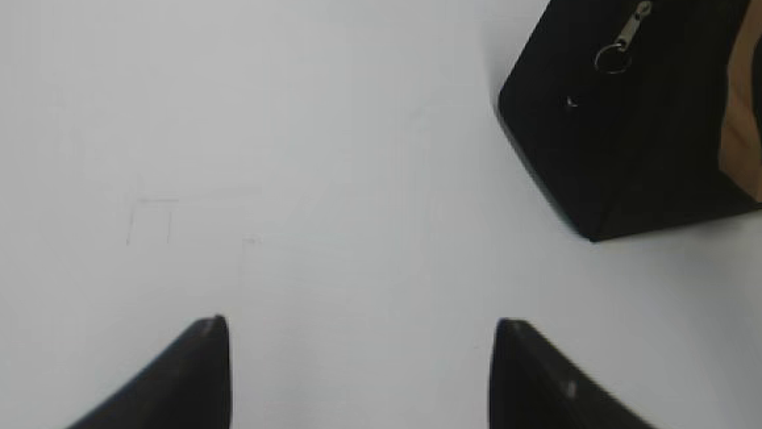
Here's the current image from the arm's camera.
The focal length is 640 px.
Compute the distance along the gripper's forward axis from the finger tips to the zipper at 624,40. Use centimeters. A rough figure will do.
=> 30 cm or so.
sideways offset the zipper at 624,40 vs gripper
Use centimeters. A rough figure will do.
=> I'd say 16 cm to the right.
For the gripper to line up with the zipper at 624,40, what vertical move in the gripper frame is needed, in centimeters? A rough figure will do.
=> Go 2 cm up.
